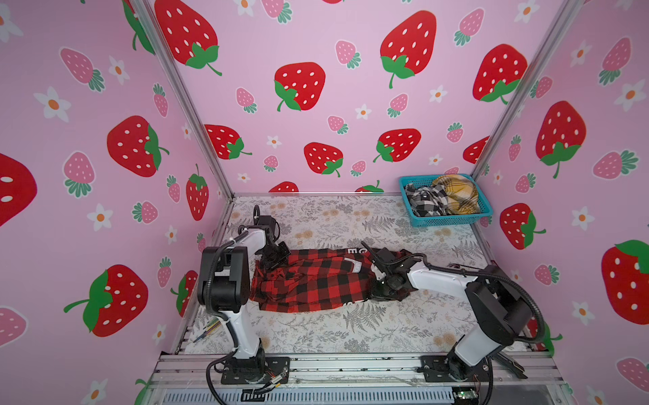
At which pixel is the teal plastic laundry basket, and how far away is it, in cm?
(432, 199), 108.6 cm
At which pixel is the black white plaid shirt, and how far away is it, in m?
(425, 201), 1.069 m
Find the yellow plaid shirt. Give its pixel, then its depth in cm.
(462, 194), 108.8 cm
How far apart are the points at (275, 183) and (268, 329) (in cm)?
67.5
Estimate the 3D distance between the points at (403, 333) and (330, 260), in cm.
35.7
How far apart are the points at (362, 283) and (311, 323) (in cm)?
22.3
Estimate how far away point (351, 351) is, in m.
0.79
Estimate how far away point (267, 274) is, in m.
0.94
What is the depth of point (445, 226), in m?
1.11
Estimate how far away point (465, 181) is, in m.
1.11
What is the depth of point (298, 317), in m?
0.86
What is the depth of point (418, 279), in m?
0.63
